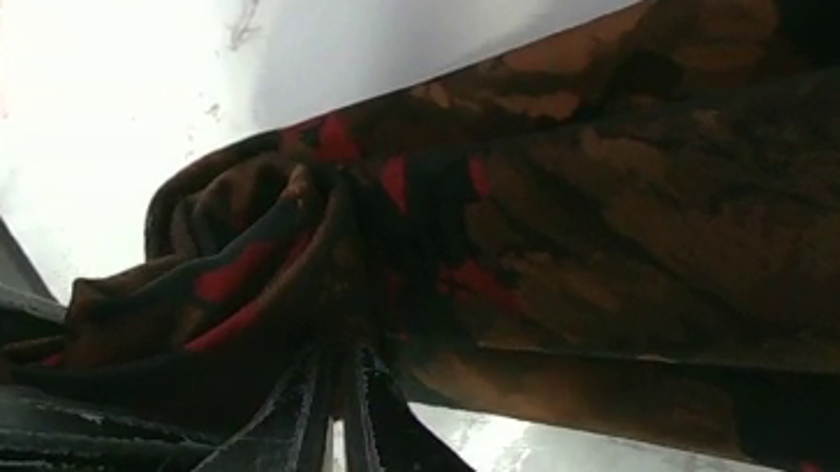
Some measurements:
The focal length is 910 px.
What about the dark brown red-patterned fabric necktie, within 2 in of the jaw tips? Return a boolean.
false

